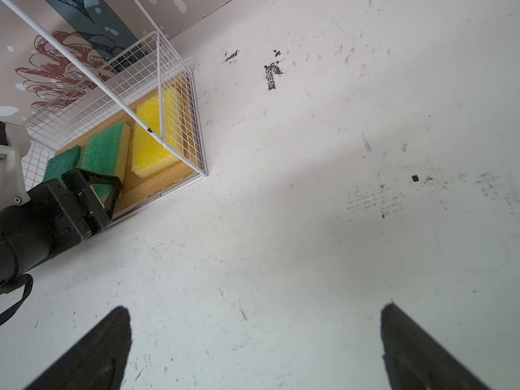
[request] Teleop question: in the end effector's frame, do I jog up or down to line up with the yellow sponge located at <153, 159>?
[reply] down
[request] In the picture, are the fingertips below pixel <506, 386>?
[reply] no
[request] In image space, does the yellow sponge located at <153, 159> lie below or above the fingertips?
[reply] above
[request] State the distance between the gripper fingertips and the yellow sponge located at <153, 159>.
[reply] 27.8cm
